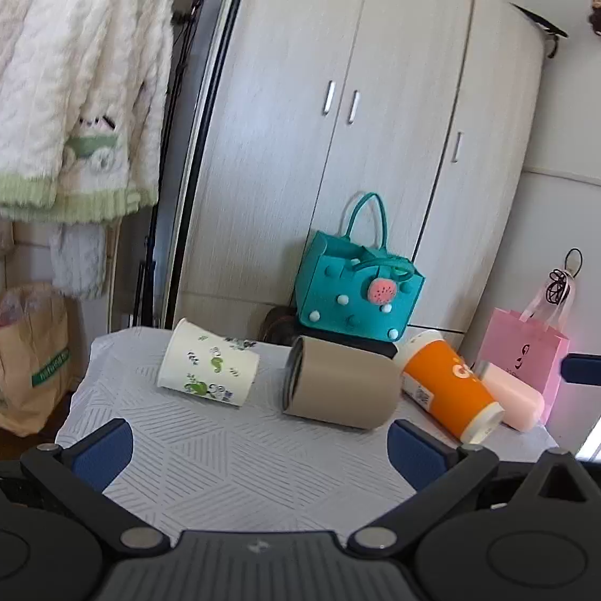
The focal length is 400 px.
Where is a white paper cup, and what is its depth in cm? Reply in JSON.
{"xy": [207, 364], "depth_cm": 34.2}
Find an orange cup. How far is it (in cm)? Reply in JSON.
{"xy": [439, 379], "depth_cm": 41.1}
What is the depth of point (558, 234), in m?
0.932
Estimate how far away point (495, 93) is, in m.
0.923
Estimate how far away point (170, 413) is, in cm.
33.8
